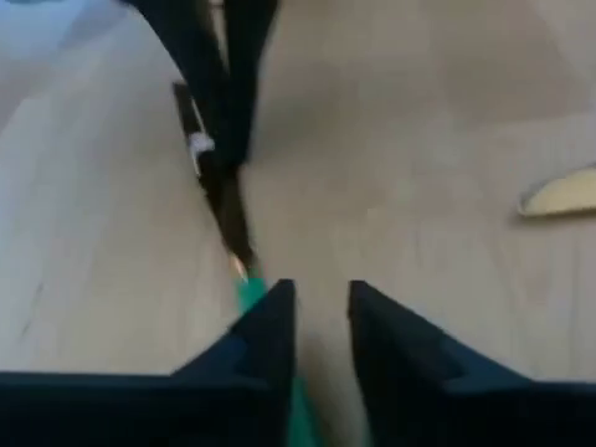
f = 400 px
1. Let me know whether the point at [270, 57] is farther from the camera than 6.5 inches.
Yes.
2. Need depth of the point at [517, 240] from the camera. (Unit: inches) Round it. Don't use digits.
Five inches.
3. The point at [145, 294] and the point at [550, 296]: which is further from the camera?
The point at [145, 294].
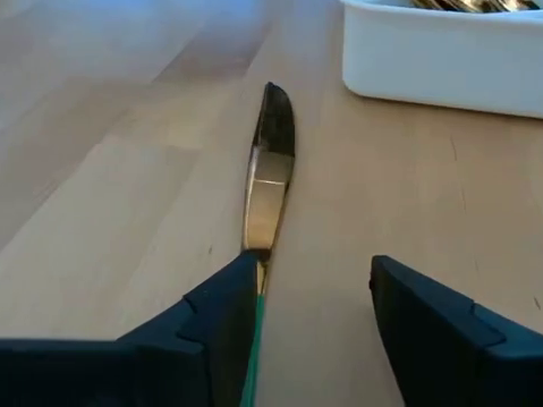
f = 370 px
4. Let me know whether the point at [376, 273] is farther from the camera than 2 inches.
Yes.
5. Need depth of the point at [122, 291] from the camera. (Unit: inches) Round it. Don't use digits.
Four inches.
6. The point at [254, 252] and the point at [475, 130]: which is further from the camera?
The point at [475, 130].
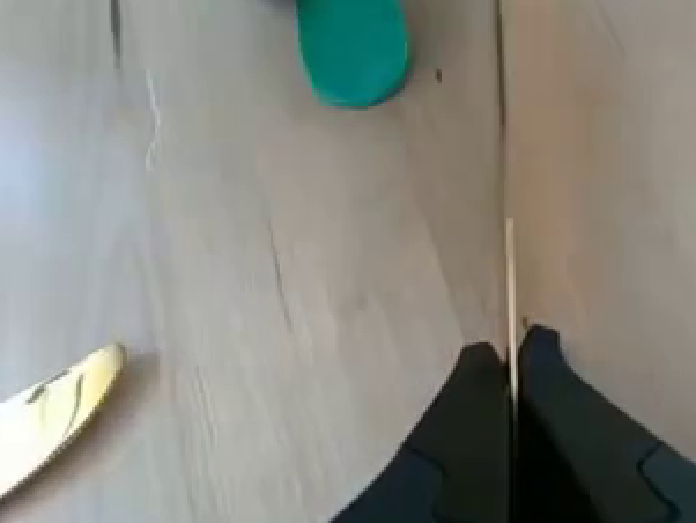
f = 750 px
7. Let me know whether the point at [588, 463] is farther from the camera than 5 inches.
No.
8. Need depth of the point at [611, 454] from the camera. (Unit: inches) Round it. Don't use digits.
Three inches.
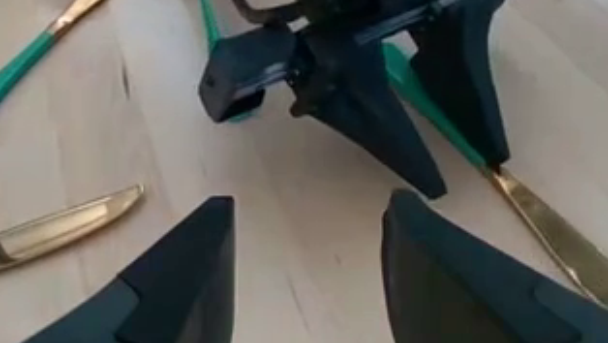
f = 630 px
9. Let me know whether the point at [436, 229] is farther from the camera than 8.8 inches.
No.
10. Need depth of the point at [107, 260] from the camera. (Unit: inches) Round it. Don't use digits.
Eleven inches.
